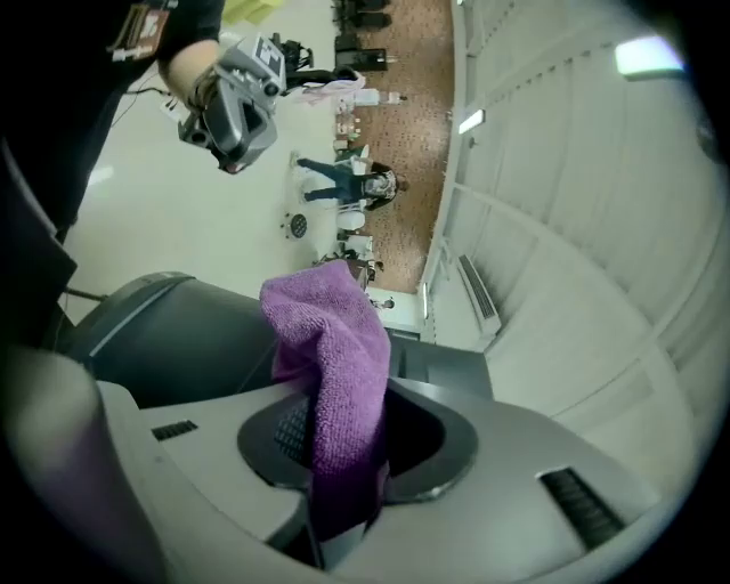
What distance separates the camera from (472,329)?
1.73 m

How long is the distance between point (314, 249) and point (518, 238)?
3.12 m

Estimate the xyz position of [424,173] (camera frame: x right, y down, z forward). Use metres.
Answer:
(1.396, -2.522, 3.278)

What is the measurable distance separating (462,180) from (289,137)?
3.36 m

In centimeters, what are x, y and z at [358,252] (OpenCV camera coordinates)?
(-8.2, -89.1, 431.7)

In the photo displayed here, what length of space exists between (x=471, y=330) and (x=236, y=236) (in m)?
2.70

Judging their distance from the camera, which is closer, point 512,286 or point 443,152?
point 512,286

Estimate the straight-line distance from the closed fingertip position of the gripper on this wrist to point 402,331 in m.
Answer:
4.98

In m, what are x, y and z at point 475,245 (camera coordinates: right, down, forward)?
(1.890, -0.698, 2.526)

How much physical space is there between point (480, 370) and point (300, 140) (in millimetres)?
2952

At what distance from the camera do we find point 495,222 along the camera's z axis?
1974 mm

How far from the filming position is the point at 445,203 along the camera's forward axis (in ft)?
11.25

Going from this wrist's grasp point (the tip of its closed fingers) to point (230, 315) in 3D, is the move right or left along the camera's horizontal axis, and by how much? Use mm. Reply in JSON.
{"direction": "left", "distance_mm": 178}

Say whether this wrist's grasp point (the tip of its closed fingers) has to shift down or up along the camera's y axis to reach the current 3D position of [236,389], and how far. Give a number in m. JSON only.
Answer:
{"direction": "down", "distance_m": 0.044}

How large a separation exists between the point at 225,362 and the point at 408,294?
16.903ft

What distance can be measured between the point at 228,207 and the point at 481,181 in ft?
11.54

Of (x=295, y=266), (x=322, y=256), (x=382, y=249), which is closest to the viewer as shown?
(x=295, y=266)

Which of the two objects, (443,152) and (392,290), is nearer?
(443,152)

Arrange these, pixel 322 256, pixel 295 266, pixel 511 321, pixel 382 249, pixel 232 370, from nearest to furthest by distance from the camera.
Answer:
pixel 232 370, pixel 511 321, pixel 295 266, pixel 322 256, pixel 382 249

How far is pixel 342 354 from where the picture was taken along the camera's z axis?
0.281 feet

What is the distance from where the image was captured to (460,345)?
1.97 m

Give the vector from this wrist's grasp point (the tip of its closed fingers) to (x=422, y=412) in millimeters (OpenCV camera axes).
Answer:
(34, 2, -43)

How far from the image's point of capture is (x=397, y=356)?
7.48 inches

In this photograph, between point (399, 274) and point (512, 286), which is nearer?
point (512, 286)

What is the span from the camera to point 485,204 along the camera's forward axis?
7.252 feet

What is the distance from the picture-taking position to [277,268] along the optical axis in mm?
2186

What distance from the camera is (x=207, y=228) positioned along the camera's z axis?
1.09m
